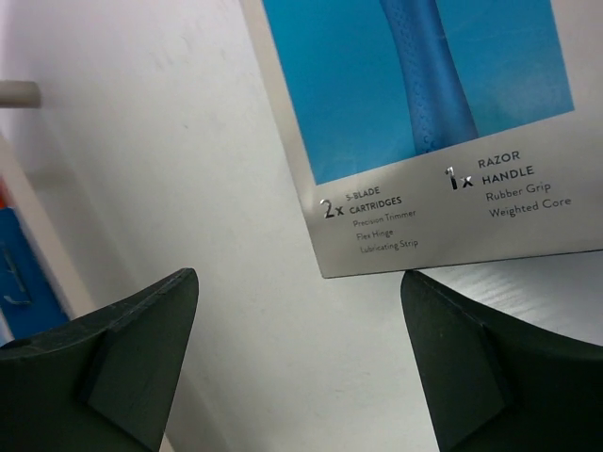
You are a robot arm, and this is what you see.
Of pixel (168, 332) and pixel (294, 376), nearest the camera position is pixel (168, 332).
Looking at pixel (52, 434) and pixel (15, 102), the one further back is pixel (15, 102).
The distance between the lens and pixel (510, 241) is 11.8 centimeters.
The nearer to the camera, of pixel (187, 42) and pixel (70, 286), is pixel (187, 42).
